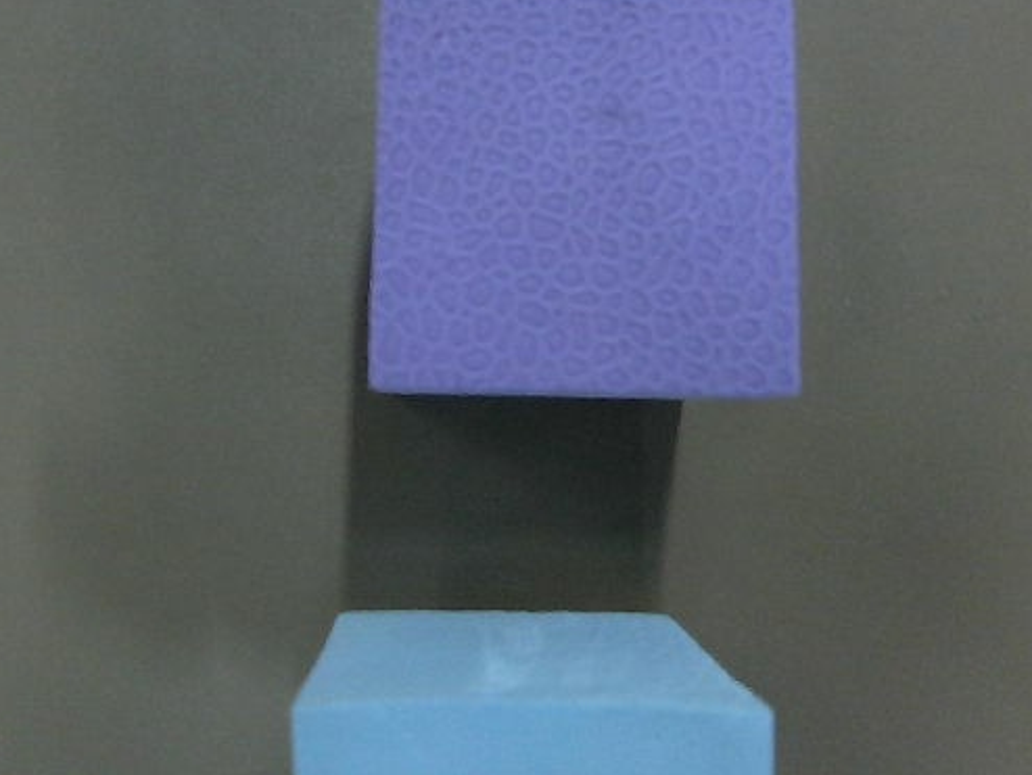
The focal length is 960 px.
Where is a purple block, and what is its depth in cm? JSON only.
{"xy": [585, 193], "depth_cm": 13.7}
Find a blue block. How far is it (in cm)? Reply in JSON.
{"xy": [431, 711], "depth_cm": 11.9}
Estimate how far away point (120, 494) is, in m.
0.191
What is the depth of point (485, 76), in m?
0.138
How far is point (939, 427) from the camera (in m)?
0.196
